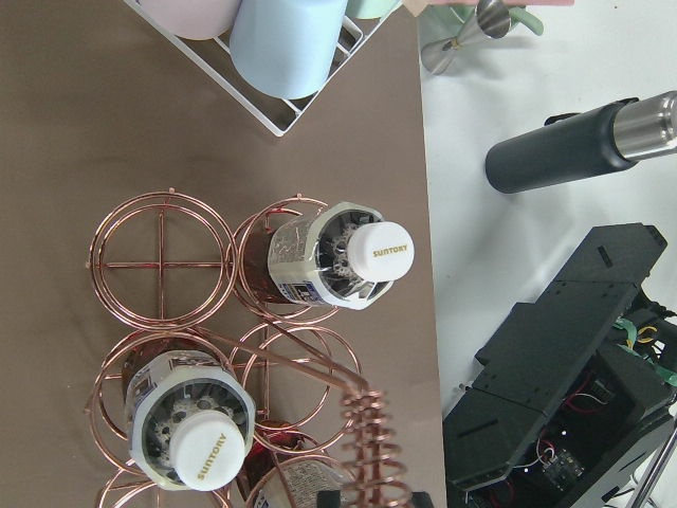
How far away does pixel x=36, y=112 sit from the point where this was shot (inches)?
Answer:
15.2 inches
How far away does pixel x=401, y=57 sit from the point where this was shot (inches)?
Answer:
20.3 inches
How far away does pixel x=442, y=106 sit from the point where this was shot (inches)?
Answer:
25.7 inches
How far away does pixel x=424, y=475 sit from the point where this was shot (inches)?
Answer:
20.2 inches
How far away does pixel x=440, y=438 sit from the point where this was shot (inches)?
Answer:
20.5 inches
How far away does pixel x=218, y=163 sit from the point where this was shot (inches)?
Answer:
17.3 inches
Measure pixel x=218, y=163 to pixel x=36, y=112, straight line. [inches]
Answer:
5.7 inches
